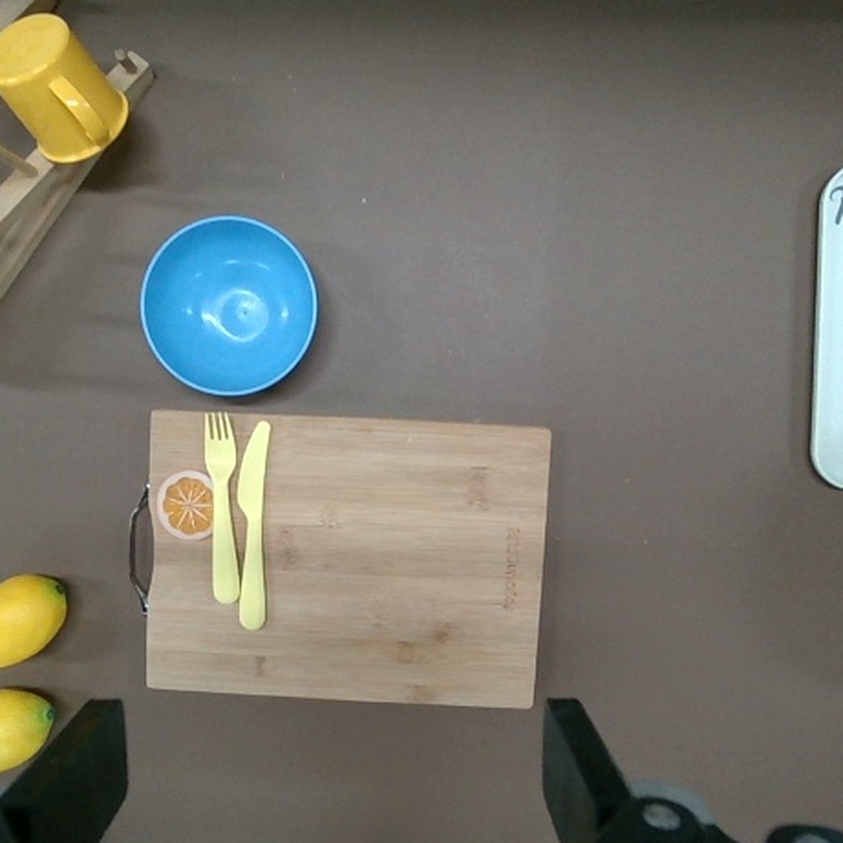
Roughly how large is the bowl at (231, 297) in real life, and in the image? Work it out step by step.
True size ≈ 13.5 cm
Edge pixels: (229, 216), (229, 395)
Size in the image = 395 - 216 = 179 px
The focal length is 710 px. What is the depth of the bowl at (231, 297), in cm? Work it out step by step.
Distance = focal length * true size / size in the image = 710 * 13.5 / 179 = 53.5 cm
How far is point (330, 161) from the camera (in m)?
0.573
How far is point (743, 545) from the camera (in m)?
0.589
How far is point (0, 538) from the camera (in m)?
0.600
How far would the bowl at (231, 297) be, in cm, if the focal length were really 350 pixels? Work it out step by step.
Distance = focal length * true size / size in the image = 350 * 13.5 / 179 = 26.4 cm
